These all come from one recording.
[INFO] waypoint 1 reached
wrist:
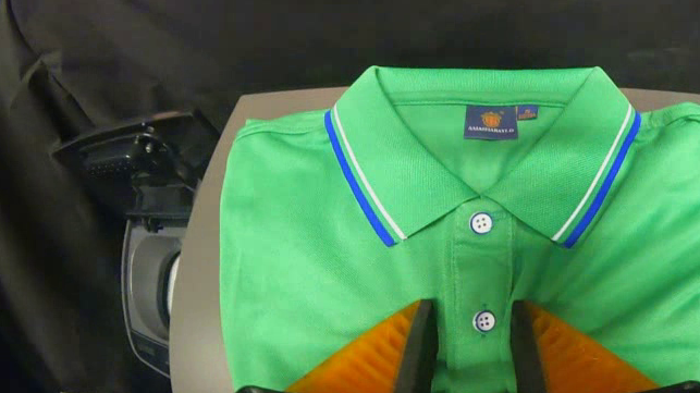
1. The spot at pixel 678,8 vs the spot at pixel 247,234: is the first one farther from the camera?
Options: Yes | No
Yes
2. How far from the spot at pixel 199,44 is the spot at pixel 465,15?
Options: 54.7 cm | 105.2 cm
54.7 cm
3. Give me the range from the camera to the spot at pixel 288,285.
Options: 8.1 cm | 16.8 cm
16.8 cm
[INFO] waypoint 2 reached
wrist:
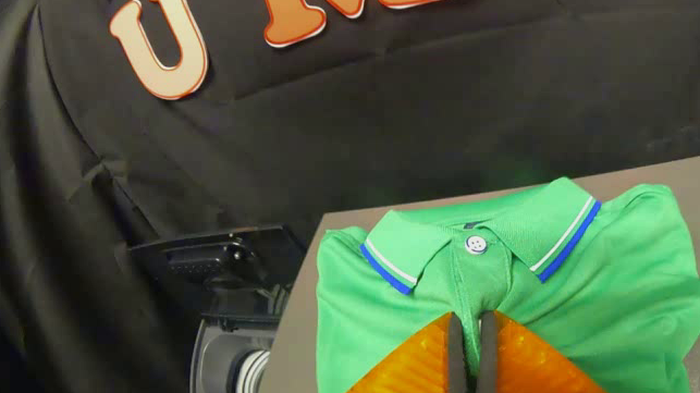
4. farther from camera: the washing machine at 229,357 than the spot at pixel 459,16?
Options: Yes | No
Yes
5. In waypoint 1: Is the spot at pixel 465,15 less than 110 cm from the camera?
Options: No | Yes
Yes
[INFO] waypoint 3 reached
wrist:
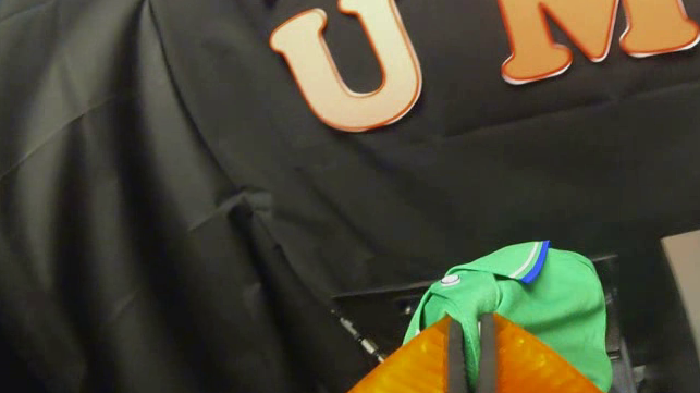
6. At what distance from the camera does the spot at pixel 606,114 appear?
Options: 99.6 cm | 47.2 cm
47.2 cm
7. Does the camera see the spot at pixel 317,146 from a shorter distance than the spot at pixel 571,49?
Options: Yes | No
No
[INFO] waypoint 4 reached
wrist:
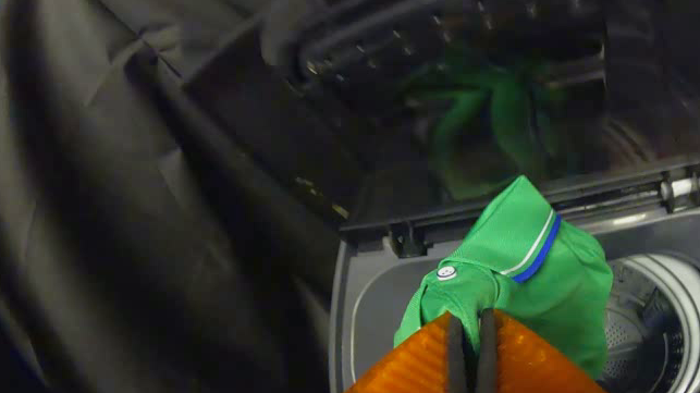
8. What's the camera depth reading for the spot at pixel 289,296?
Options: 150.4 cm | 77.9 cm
77.9 cm
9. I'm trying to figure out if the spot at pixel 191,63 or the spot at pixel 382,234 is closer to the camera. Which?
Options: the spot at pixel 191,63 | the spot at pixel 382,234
the spot at pixel 382,234
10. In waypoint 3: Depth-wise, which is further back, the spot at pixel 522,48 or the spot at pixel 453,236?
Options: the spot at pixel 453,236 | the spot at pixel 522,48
the spot at pixel 453,236
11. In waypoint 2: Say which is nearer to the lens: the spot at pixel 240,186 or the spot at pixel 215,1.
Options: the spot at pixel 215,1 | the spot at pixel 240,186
the spot at pixel 215,1
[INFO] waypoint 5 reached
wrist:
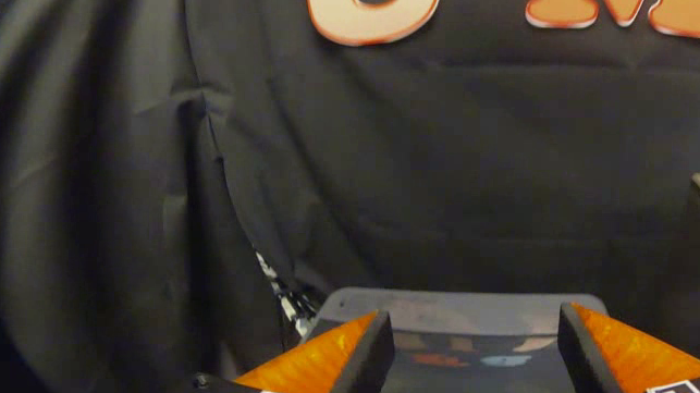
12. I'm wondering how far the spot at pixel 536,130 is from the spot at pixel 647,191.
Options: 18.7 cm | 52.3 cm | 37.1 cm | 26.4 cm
26.4 cm
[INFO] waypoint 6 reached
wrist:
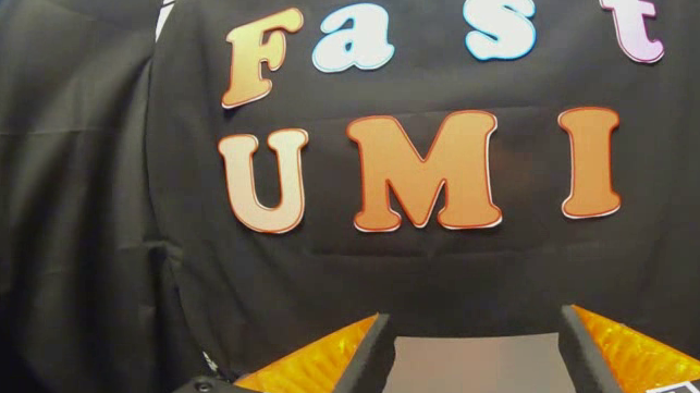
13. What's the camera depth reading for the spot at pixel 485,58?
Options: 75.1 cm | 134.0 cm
75.1 cm
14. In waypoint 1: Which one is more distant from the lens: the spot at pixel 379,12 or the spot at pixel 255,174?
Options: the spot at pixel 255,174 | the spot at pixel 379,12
the spot at pixel 379,12
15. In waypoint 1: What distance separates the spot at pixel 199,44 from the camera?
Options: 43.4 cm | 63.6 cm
63.6 cm
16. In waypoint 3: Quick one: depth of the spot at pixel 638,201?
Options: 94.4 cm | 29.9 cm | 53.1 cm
53.1 cm
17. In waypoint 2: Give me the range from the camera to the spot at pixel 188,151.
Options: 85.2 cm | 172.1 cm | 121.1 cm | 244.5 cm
85.2 cm
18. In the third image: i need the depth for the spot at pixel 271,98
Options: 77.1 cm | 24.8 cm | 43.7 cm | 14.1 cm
77.1 cm
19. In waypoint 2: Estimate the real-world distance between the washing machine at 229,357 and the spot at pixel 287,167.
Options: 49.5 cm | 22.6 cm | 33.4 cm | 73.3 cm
49.5 cm
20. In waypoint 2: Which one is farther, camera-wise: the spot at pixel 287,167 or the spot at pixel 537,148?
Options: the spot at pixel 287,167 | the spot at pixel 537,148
the spot at pixel 287,167
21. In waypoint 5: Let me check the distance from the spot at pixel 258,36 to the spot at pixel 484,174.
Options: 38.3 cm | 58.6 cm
58.6 cm
